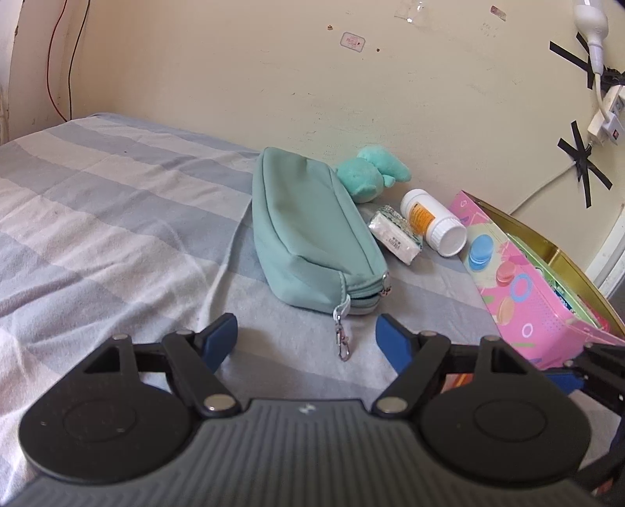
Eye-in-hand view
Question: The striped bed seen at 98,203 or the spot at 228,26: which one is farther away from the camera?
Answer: The spot at 228,26.

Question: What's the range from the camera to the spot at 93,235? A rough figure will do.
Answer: Roughly 170 mm.

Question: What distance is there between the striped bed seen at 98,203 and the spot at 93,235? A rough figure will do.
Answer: Roughly 49 mm.

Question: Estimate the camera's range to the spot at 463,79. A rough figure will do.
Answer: Roughly 351 mm.

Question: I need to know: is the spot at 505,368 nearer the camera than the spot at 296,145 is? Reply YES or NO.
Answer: YES.

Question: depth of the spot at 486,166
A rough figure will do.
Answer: Roughly 425 mm.

